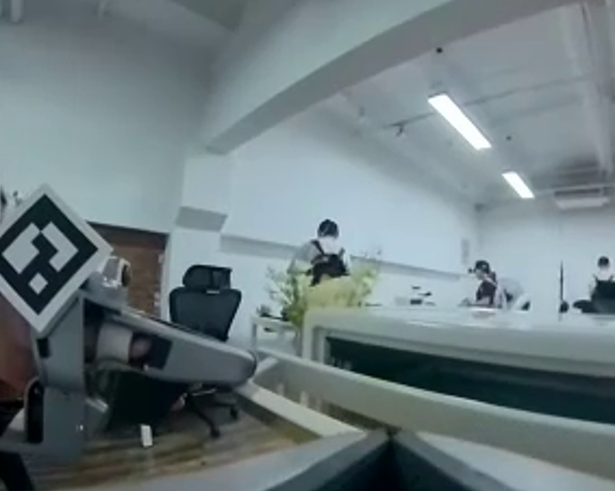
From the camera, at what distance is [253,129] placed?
231.1 centimetres

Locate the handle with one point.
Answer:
[437,409]

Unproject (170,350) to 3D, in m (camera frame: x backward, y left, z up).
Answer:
(-0.210, 0.091, -0.066)

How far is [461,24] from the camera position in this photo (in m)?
1.105

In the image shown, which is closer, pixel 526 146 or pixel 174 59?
pixel 174 59

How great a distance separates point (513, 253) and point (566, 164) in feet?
5.773

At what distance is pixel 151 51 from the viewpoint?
2605mm

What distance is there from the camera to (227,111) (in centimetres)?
240.4

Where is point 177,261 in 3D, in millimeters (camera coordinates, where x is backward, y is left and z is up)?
(-2689, 1057, -122)

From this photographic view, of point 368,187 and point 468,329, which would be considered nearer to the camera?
point 468,329

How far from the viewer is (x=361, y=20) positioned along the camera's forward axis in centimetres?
138.6

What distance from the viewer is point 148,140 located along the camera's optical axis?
2631 mm

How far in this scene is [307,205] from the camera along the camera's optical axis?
11.484 ft

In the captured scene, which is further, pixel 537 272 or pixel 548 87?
pixel 537 272

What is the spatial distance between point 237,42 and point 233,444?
2930 millimetres

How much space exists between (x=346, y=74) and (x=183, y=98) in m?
1.773

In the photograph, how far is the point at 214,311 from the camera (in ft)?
7.235

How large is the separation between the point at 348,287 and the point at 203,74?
3079mm
